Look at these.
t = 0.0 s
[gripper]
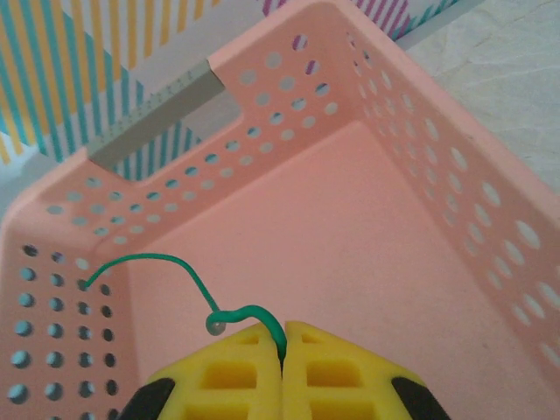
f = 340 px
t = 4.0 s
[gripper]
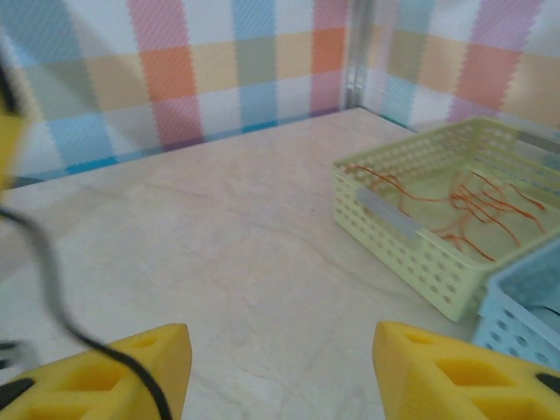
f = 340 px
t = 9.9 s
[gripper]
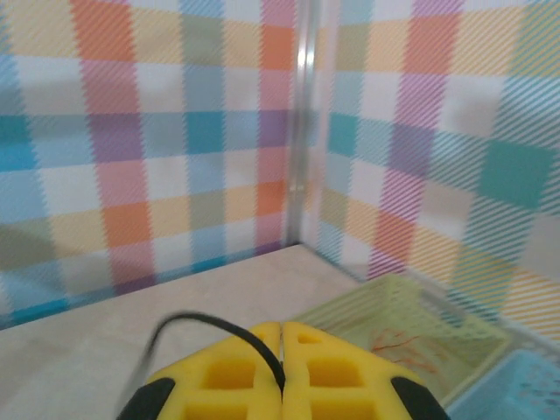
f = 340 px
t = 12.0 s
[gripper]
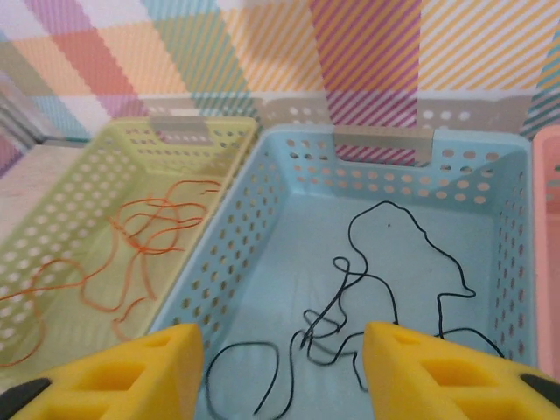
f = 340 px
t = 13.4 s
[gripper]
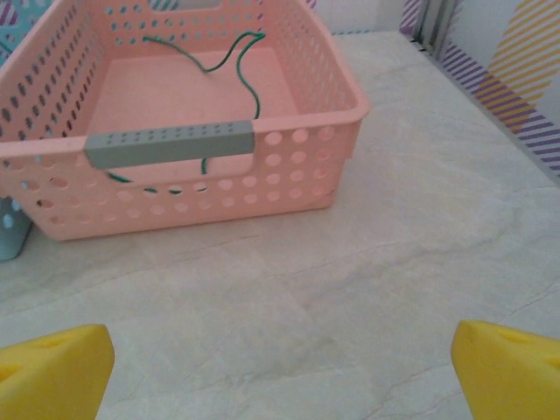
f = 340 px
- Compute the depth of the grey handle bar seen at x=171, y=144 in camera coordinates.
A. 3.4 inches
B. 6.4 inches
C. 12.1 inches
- B
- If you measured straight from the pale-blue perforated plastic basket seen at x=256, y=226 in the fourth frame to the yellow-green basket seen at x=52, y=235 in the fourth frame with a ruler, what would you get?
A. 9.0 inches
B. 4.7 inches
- A
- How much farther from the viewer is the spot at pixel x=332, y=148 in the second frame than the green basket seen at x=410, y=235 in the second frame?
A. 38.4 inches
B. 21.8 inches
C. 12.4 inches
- C
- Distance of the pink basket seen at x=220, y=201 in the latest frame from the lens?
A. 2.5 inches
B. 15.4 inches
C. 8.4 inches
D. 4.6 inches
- C
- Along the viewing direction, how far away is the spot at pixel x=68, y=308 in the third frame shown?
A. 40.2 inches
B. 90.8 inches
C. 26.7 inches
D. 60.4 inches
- C
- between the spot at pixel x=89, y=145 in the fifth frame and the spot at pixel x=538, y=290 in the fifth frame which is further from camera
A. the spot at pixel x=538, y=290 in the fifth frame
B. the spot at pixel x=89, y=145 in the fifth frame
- A
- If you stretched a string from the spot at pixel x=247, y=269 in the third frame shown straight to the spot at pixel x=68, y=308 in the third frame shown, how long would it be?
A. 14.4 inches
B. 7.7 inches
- A
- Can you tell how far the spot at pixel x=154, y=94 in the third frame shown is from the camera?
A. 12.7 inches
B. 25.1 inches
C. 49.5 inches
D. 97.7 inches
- B
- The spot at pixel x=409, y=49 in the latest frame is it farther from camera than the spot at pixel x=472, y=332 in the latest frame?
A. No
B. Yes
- B
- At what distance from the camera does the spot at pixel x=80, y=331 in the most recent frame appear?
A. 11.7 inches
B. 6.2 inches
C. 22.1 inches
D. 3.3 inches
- D
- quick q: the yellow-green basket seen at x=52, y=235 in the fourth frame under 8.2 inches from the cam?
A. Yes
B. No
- B
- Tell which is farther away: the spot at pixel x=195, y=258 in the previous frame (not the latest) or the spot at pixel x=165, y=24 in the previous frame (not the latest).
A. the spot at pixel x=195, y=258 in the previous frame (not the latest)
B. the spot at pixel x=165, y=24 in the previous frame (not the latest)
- B
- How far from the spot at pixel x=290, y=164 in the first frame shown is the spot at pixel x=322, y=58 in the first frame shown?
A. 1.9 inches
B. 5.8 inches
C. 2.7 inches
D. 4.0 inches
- C
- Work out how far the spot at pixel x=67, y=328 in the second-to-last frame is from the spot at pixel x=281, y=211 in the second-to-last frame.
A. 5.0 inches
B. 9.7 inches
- B
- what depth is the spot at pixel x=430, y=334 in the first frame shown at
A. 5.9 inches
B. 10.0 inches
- A
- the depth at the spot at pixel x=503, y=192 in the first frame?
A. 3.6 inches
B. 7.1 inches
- A
